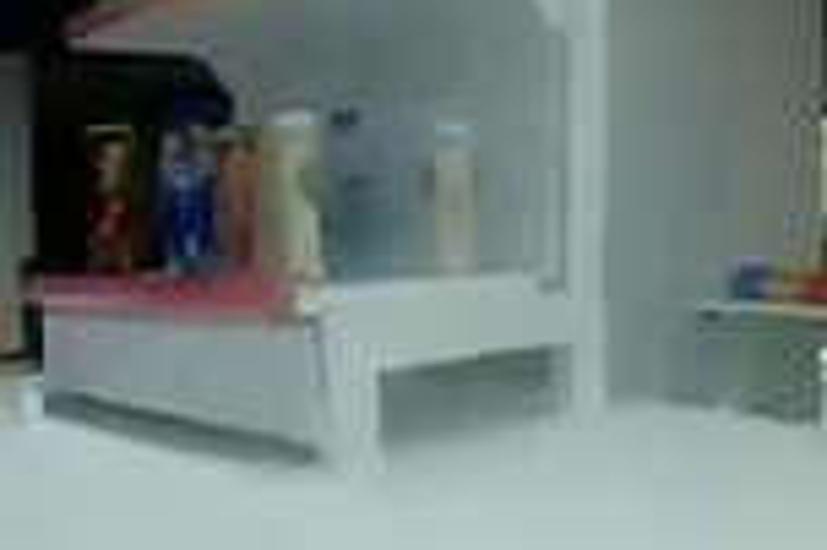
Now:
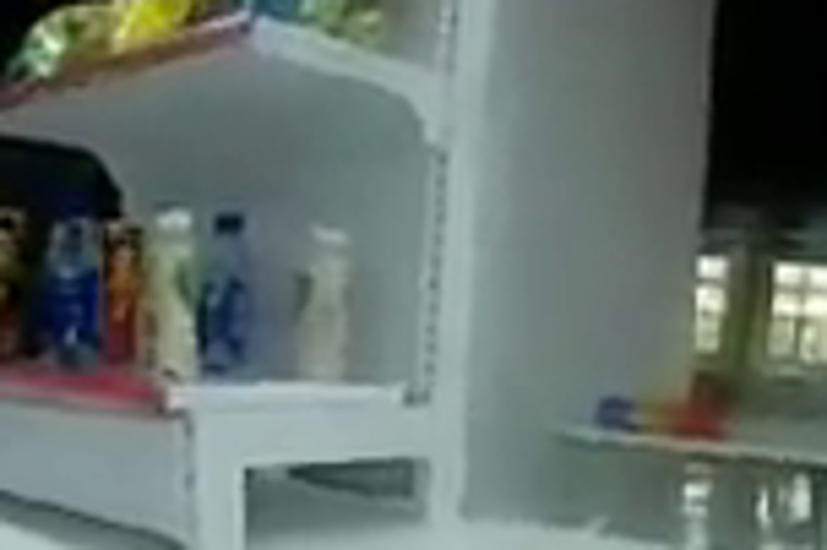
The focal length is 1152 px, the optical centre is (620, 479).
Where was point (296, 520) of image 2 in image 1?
[434, 418]
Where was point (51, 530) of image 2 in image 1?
[183, 447]
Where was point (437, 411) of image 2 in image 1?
[574, 296]
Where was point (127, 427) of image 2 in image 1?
[255, 335]
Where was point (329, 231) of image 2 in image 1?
[449, 120]
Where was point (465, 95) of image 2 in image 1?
out of view
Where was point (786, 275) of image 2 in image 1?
out of view
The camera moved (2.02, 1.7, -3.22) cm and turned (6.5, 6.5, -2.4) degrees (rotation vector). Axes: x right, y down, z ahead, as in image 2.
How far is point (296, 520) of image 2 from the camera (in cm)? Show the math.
Match in image 1: (434, 418)
Lens distortion: too large to triangulate
Depth by eye ≈ 135.2 cm
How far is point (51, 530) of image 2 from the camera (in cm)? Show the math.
Match in image 1: (183, 447)
Lens distortion: too large to triangulate
Depth by eye ≈ 117.6 cm
